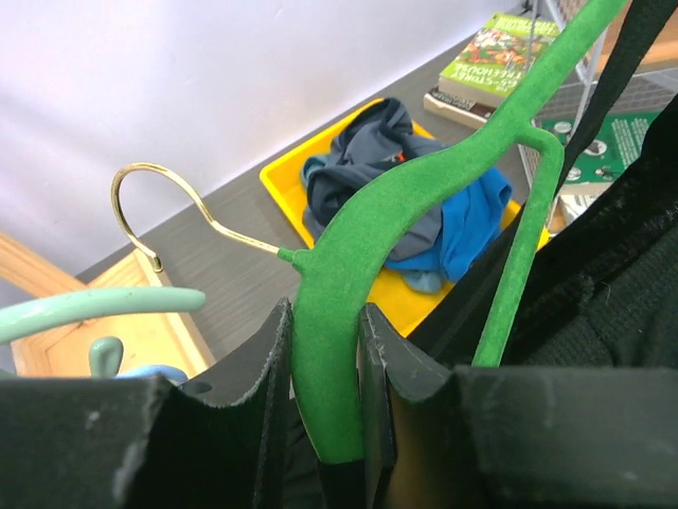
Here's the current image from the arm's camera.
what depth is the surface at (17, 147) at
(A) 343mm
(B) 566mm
(B)
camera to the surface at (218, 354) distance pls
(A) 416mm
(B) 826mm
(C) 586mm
(C)
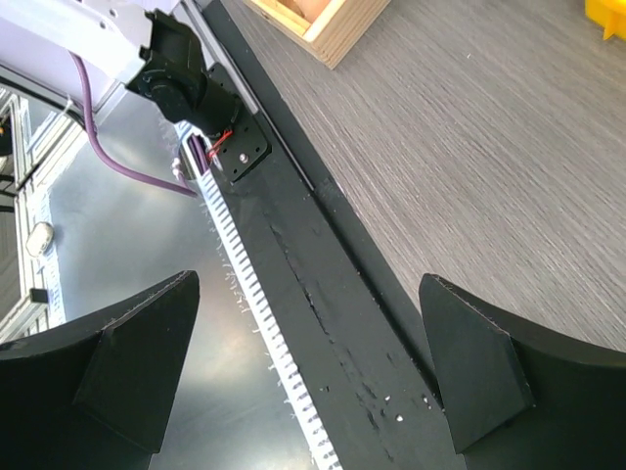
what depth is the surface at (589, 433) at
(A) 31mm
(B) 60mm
(B)
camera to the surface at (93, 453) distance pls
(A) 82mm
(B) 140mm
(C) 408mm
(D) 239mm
(A)
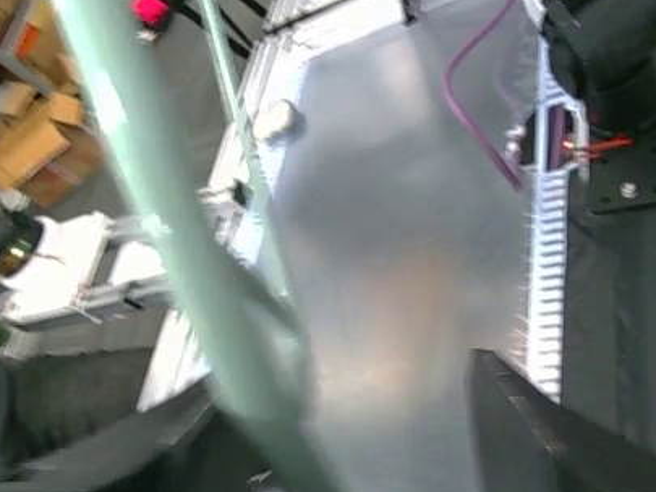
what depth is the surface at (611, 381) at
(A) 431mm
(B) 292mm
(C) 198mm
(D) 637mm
(A)
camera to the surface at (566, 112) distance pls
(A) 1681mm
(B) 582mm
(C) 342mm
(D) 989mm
(B)
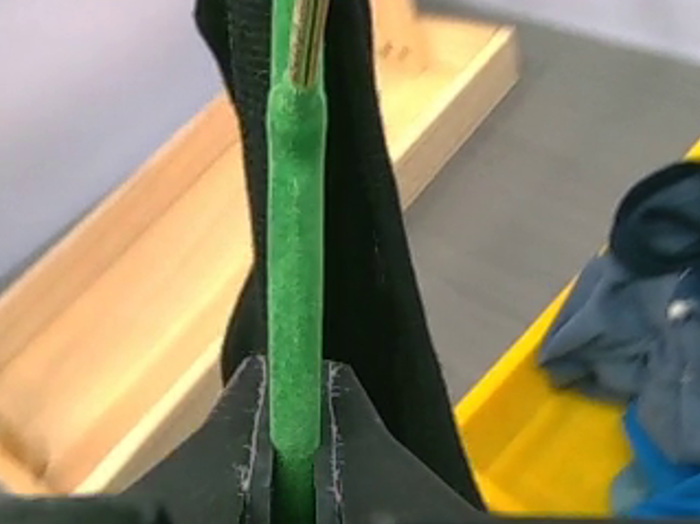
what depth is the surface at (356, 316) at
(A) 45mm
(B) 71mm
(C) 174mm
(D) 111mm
(C)
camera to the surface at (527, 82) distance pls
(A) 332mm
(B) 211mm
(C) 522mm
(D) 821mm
(D)
